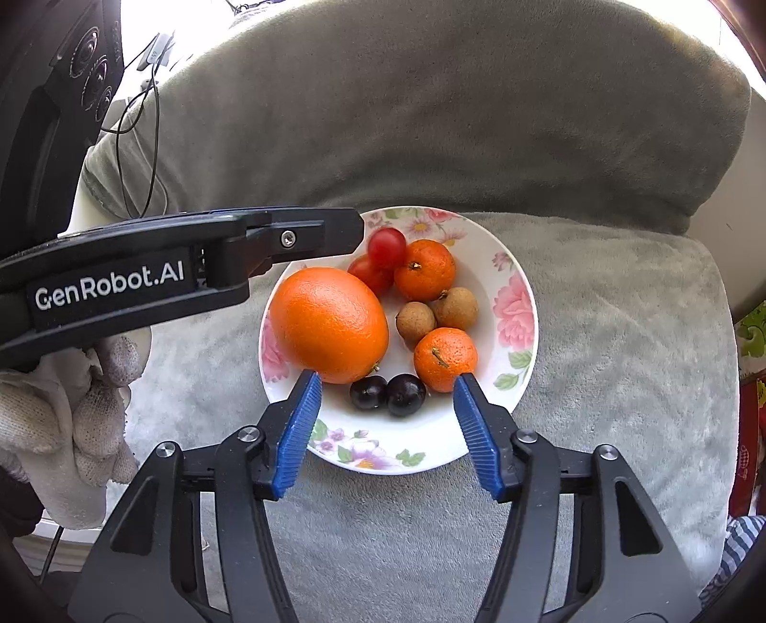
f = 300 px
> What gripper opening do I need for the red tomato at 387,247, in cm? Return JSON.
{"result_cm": 2.4}
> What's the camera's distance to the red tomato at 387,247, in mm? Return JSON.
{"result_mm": 179}
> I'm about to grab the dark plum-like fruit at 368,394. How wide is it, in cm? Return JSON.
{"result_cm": 2.3}
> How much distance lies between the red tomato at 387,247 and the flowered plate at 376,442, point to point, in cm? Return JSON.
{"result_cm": 11.6}
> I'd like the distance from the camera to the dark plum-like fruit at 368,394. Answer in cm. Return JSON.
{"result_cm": 16.9}
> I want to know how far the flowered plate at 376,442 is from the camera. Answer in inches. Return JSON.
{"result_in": 6.1}
